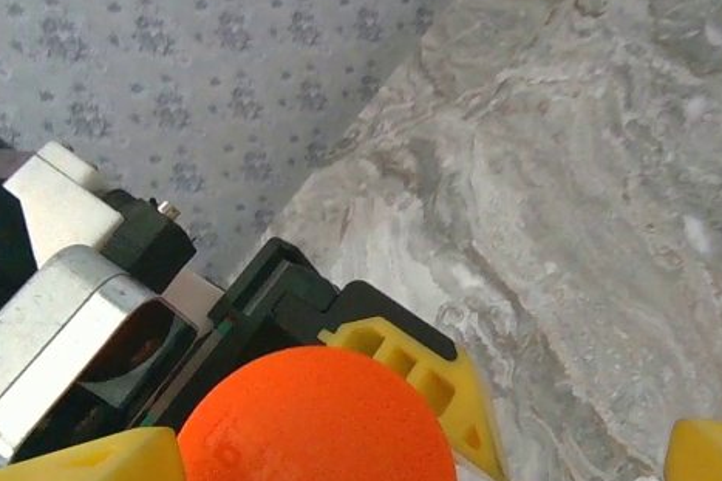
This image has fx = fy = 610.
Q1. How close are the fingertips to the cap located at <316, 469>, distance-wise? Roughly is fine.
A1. It measures 0.02 meters.

